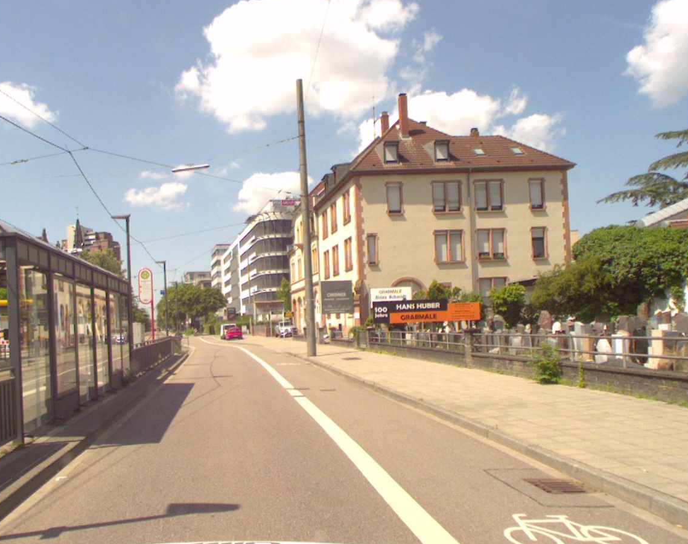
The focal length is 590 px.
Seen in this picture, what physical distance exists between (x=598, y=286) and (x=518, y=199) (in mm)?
16028

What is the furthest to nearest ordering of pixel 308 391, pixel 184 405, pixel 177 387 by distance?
1. pixel 177 387
2. pixel 308 391
3. pixel 184 405

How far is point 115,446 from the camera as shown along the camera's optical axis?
22.9 ft

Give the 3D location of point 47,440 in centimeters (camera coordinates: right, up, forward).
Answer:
(-380, -212, 680)

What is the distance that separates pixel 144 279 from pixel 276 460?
17.3 meters

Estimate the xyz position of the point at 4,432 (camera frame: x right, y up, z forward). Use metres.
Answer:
(-3.89, -1.80, 5.97)

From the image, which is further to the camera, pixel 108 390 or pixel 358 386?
pixel 358 386

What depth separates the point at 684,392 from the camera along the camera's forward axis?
9359mm

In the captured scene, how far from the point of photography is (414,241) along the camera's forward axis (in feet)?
137

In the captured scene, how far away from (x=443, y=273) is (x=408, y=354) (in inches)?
829

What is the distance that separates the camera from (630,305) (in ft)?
92.8

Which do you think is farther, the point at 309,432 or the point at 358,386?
the point at 358,386

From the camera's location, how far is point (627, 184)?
87602 mm

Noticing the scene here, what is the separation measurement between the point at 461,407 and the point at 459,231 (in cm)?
3268

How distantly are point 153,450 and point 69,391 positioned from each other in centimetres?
271

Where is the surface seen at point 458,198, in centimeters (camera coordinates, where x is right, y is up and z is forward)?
(714, 467, 4205)

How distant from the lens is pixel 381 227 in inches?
1618

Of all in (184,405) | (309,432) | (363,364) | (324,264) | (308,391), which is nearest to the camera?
(309,432)

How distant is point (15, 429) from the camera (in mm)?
6256

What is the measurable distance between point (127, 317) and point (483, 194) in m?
33.0

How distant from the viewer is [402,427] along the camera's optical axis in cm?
874

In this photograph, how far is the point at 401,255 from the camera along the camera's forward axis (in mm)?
41305

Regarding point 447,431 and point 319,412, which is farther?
point 319,412
